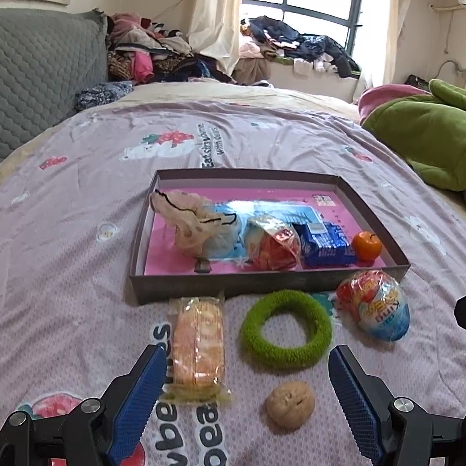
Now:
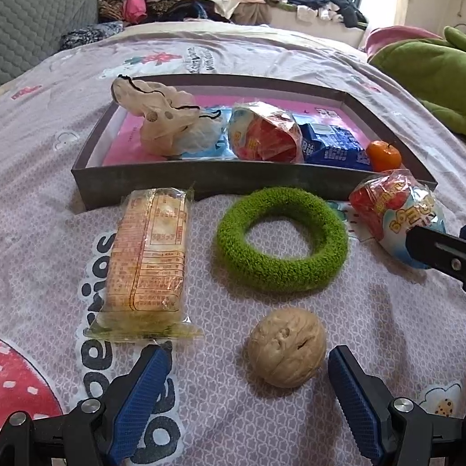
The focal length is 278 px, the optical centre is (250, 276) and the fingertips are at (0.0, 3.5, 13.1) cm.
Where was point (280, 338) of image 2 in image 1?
[286, 399]
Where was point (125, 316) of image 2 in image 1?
[189, 389]
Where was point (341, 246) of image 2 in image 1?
[326, 336]
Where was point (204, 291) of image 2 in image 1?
[236, 368]
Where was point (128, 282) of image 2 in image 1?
[190, 368]
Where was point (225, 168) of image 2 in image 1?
[245, 277]
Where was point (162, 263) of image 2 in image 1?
[210, 355]
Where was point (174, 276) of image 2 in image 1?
[219, 364]
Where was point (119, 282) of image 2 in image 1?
[184, 368]
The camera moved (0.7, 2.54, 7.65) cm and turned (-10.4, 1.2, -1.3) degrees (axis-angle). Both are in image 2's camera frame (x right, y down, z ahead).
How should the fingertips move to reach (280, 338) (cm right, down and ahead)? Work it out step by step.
Match in image 1: (286, 399)
Lens distortion: too large to triangulate
Depth by eye ≈ 10.5 cm
Right of the camera = (x - centre x) * depth / focal length = (280 - 250) * 10.5 / 278 = 1.1 cm
Down from the camera = (y - centre y) * depth / focal length = (338 - 276) * 10.5 / 278 = 2.3 cm
Offset = (right, down, depth) - fingertips = (1.1, 2.3, 10.5) - (0.0, 3.5, 13.1) = (1.1, -1.2, -2.6) cm
Between the fingers? maybe
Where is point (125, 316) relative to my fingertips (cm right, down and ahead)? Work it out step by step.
Match in image 1: (189, 389)
Lens distortion: noticeable, but triangulation still works here
With the camera's turn undone = (189, 389) rotated by (10.4, -1.2, 1.3) degrees = (184, 333)
Parallax in x = 184 - 125 = 59 px
Pixels from centre = 184 - 250 = -66 px
Depth = (focal length * move right - pixels from centre * move ahead) / parallax = (278 * 0.7 - (-66) * 7.65) / 59 = (194.6 - (-504.9)) / 59 = 699.5 / 59 = 11.9 cm
Right of the camera ≈ -5.8 cm
Down from the camera ≈ 1.9 cm
Offset = (right, down, depth) - fingertips = (-5.8, 1.9, 11.9) - (0.0, 3.5, 13.1) = (-5.8, -1.6, -1.2) cm
Between the fingers? no
